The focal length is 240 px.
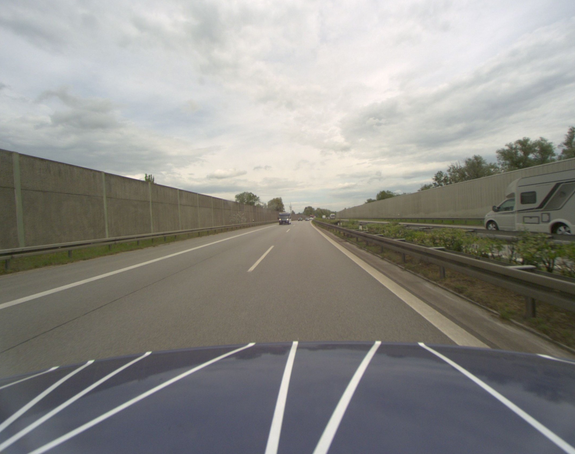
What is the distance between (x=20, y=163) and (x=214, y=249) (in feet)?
26.9

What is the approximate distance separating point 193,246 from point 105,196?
5.31 meters

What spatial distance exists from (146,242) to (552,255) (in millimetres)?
18816

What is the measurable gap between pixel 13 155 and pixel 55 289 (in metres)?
6.99

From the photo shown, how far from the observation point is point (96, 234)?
1312 centimetres

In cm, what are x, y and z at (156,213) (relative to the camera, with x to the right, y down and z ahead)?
(-957, -103, 1828)

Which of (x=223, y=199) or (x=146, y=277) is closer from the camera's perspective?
(x=146, y=277)

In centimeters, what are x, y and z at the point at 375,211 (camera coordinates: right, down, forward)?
(2168, -388, 5909)

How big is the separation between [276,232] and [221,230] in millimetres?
8041

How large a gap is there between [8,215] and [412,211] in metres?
41.6

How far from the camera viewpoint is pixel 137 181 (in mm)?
16429

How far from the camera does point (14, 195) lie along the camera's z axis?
31.3ft

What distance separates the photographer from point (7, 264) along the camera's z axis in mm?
7582

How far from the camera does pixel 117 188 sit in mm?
14628

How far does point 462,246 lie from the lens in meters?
5.44

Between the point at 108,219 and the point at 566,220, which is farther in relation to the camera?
the point at 108,219

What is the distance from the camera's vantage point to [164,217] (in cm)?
1933

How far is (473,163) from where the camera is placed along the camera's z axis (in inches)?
2712

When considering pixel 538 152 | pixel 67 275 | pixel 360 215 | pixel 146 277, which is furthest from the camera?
pixel 360 215

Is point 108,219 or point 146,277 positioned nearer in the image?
point 146,277

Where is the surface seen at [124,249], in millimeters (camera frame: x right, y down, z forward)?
(-8446, 1115, 13067)

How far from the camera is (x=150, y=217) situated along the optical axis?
17.5m

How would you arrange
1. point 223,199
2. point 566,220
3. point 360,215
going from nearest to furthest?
point 566,220, point 223,199, point 360,215
